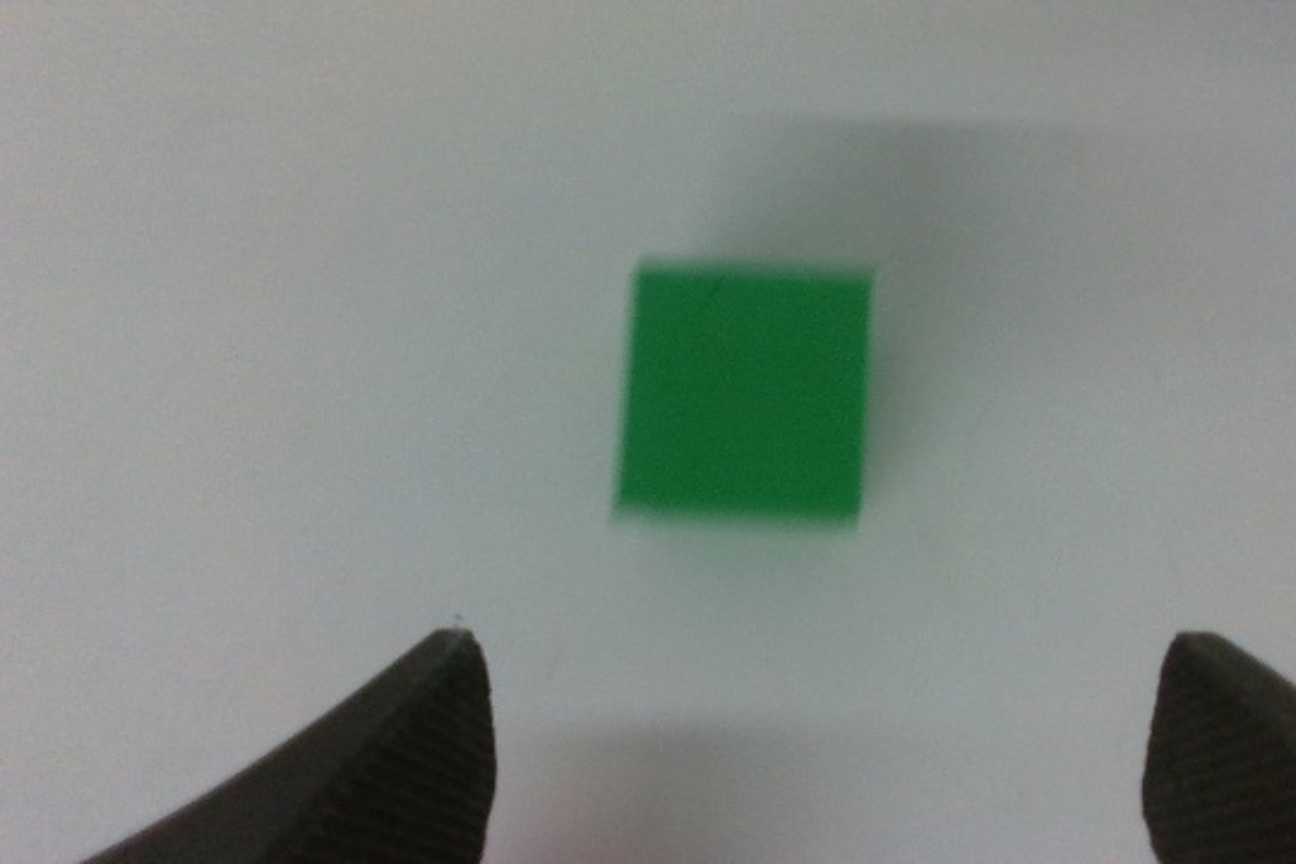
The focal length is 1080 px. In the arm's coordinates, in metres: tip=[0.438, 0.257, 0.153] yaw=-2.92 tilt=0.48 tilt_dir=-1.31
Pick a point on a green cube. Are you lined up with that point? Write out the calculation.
Green cube: pixel (747, 361)
Going straight down, the gripper lands at: (795, 636)
Offset right in the image ≈ -0.011 m
Offset up in the image ≈ 0.056 m
Image right, in the arm's axes = (cos(yaw), sin(yaw)) = (cos(-2.92), sin(-2.92)) = (-0.976, -0.220)
Image up, in the arm's axes = (-sin(yaw), cos(yaw)) = (0.220, -0.976)
Move = offset right × image right + offset up × image up = -0.011 × (-0.976, -0.220) + 0.056 × (0.220, -0.976) = (0.023, -0.052) m
New position = tip + move = (0.438, 0.257) + (0.023, -0.052) = (0.461, 0.205) m
Length of the move = √(0.023² + (-0.052)²) = 0.057 m
Lined up (within 0.02 m)? 0.057 ≥ 0.02, so no
